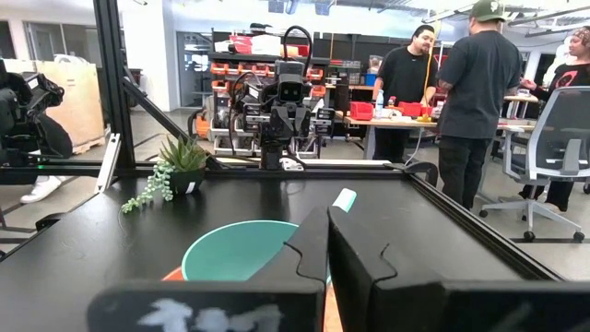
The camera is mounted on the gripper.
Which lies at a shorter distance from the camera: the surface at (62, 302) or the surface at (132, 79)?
Of the surface at (62, 302) and the surface at (132, 79), the shallower in depth is the surface at (62, 302).
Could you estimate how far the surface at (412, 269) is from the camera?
The distance from the camera to the surface at (412, 269) is 6.1 centimetres.
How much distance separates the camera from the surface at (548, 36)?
Along the camera's viewing axis, the surface at (548, 36) is 465.6 centimetres out.
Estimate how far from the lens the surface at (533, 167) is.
The distance from the camera to the surface at (533, 167) is 221.4 centimetres.
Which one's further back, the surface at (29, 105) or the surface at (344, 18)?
Of the pair the surface at (29, 105) and the surface at (344, 18), the one farther out is the surface at (344, 18).
